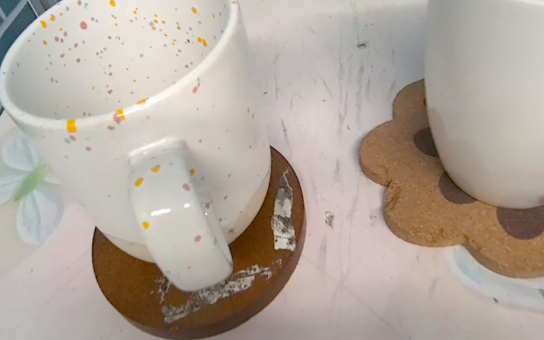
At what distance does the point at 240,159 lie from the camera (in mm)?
164

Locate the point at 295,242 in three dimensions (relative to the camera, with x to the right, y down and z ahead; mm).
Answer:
(10, 30, 200)

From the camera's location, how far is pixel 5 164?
283 mm

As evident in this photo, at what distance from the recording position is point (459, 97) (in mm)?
157

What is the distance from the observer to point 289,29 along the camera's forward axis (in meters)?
0.316

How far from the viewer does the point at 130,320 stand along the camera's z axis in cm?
19.3

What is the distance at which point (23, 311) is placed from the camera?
0.216 meters

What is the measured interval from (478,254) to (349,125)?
0.093 metres

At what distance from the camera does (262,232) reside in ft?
0.673

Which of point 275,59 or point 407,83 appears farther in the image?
point 275,59

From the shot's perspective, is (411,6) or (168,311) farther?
(411,6)

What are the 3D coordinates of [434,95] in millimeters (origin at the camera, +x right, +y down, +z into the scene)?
(65, -28, 176)

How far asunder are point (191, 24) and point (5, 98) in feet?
0.261

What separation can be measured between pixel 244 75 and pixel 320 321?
10.2 centimetres

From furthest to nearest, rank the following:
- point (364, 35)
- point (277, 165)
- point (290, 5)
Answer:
point (290, 5), point (364, 35), point (277, 165)

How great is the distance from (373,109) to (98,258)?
0.546ft

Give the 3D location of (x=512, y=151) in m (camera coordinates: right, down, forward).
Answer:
(0.085, -0.006, 0.159)

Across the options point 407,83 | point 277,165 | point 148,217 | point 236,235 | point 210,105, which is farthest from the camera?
point 407,83

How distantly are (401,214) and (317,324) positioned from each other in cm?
6.1

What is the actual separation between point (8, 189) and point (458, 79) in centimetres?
26.0

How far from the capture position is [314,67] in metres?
0.286

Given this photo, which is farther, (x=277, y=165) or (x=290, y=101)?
(x=290, y=101)

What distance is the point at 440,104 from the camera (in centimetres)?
17.4
